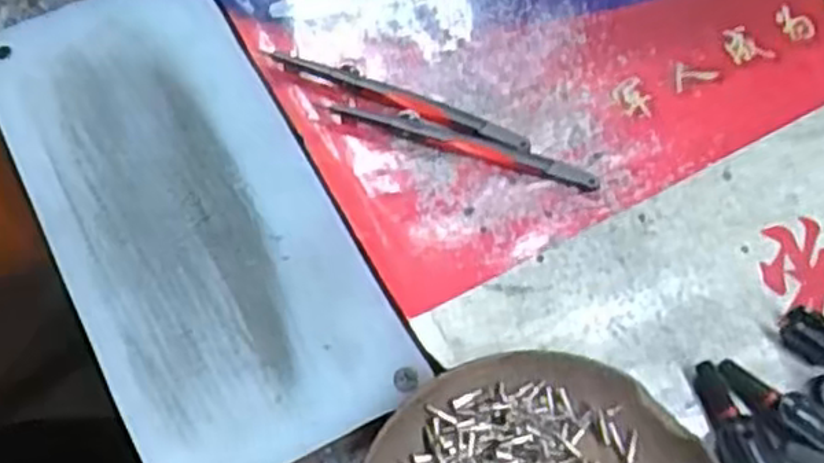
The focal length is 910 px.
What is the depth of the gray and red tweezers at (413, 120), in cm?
34.4
